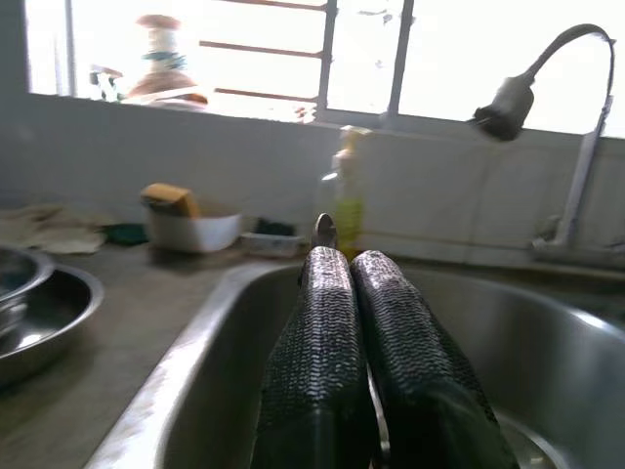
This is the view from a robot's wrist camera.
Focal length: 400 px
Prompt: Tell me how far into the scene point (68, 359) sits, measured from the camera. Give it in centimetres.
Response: 28 centimetres or so.

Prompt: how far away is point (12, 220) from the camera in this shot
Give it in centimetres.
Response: I'd estimate 55 centimetres.

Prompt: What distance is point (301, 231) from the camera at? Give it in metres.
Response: 0.61 metres, roughly.

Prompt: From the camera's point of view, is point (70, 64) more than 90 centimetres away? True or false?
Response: false

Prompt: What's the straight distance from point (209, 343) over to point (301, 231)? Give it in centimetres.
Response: Roughly 31 centimetres.

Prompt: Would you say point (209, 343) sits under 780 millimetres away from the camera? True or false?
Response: true

